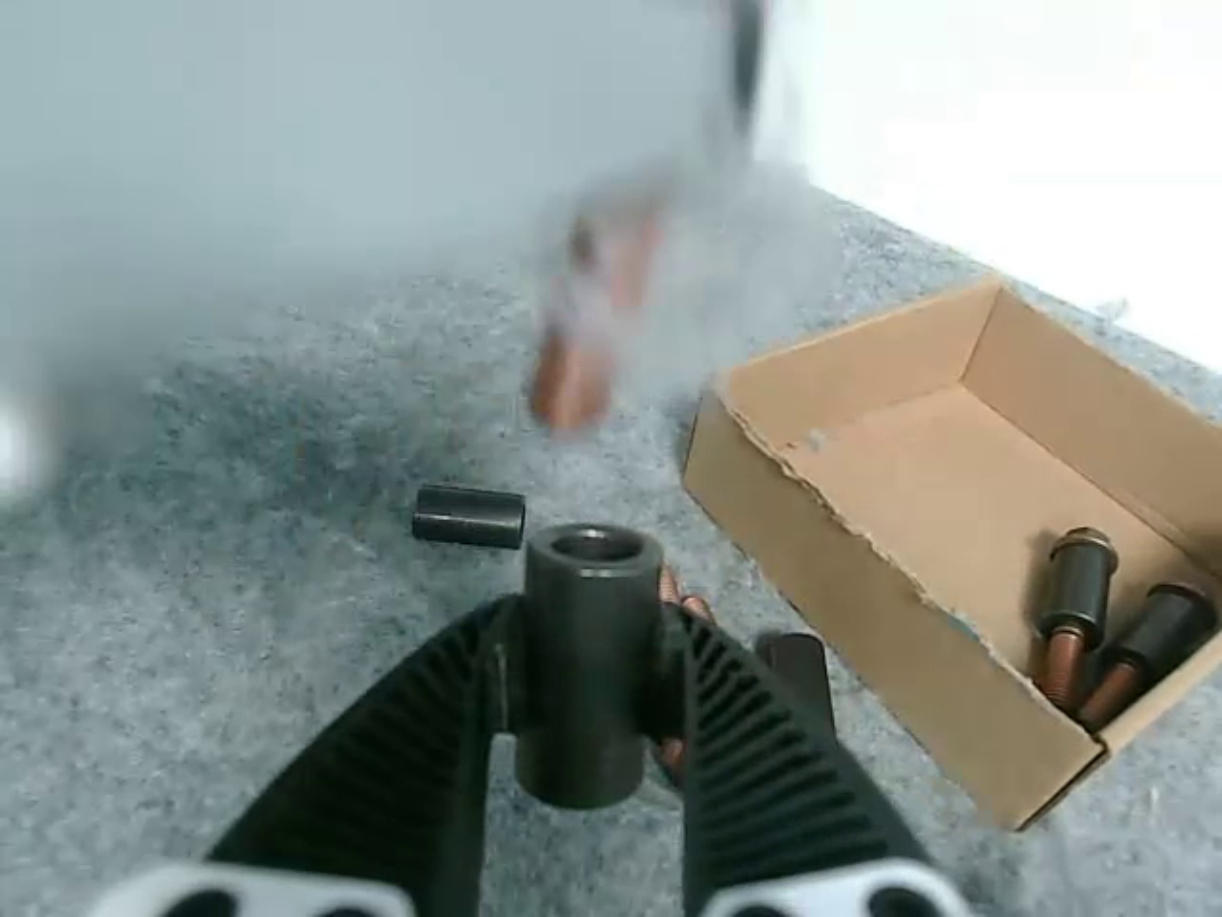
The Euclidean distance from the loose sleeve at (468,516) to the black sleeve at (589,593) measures 0.18m.
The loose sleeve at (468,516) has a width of 0.02m.
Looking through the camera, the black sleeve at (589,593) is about 0.11m away.
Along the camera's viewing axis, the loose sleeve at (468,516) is 0.29m out.
